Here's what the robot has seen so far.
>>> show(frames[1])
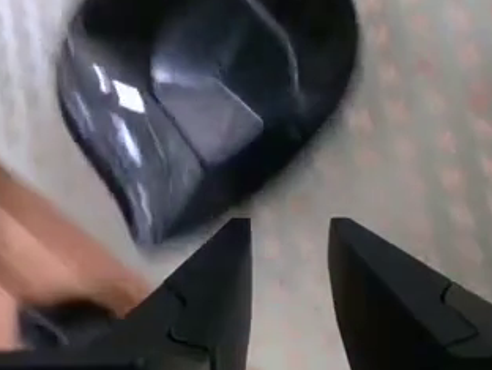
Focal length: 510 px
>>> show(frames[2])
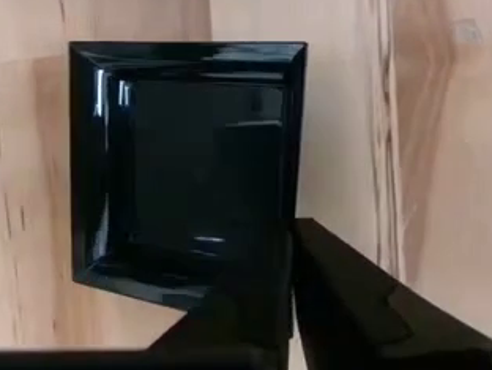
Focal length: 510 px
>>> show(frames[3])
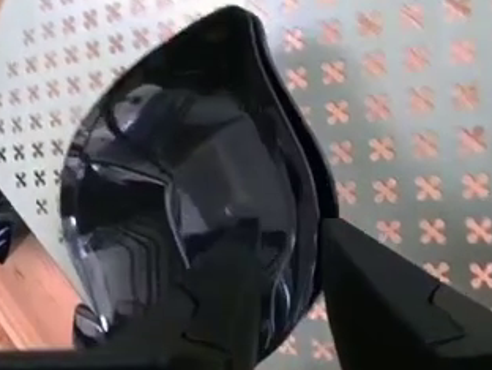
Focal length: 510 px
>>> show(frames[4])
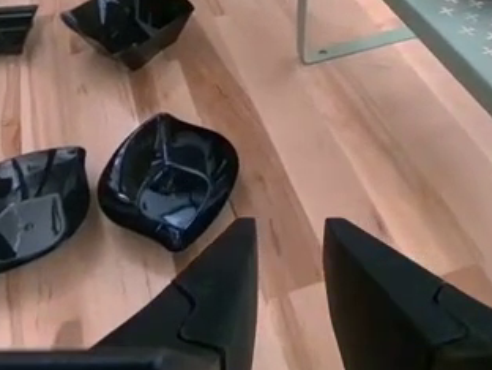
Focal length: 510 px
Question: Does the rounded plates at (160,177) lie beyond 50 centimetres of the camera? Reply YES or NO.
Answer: NO

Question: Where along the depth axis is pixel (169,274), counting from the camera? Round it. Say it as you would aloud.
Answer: Thirty-one centimetres

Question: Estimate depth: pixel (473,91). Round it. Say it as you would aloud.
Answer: Twenty-one centimetres

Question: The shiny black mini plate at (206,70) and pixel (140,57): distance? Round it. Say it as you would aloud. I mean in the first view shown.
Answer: Two centimetres

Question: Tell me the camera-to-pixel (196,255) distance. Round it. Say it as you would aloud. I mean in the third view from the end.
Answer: Thirteen centimetres

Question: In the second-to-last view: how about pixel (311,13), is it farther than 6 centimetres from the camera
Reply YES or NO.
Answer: YES

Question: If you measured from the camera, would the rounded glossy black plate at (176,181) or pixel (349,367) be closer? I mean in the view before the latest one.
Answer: Pixel (349,367)

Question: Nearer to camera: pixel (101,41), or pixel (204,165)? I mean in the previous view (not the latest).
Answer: Pixel (204,165)

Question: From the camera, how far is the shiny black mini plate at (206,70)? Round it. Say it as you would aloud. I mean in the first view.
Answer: Fourteen centimetres

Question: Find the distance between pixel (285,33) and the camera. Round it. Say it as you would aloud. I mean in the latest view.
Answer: Forty-four centimetres

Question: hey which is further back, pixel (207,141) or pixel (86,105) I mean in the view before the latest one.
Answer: Pixel (86,105)

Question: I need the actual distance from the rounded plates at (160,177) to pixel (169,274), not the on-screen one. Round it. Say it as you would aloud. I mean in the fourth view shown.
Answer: Six centimetres

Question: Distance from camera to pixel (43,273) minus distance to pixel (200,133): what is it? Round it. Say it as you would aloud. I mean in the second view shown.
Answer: Three centimetres

